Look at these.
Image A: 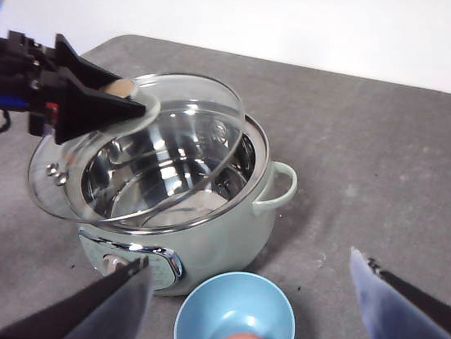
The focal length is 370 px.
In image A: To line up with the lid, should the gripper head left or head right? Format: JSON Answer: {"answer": "left"}
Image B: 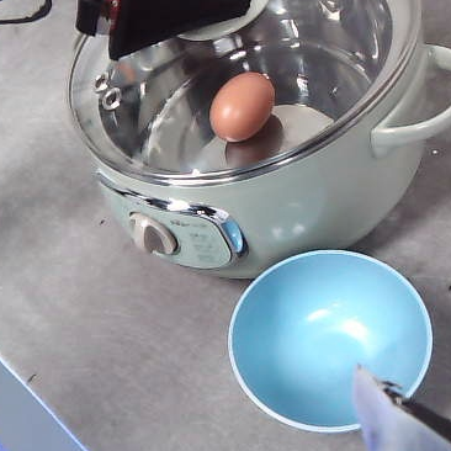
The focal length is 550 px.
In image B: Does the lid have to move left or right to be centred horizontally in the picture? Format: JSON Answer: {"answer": "left"}
